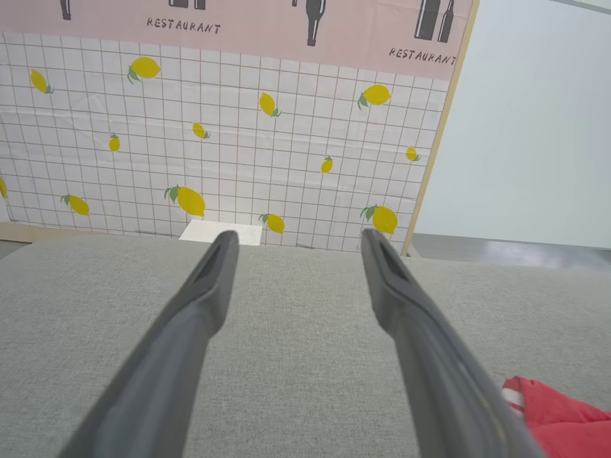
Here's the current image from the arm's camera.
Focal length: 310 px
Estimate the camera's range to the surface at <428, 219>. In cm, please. Measured from the camera, the surface at <428, 219> is 121.1 centimetres away.
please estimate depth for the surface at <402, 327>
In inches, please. The camera is separated from the surface at <402, 327> by 3.0 inches.
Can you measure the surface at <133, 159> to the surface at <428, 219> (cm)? The estimated distance from the surface at <428, 219> to the surface at <133, 159> is 103.9 centimetres.
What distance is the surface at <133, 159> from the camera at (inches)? From the lens, the surface at <133, 159> is about 33.6 inches away.
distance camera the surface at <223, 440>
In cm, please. Measured from the camera, the surface at <223, 440> is 20.4 centimetres away.
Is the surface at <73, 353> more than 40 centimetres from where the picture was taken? no
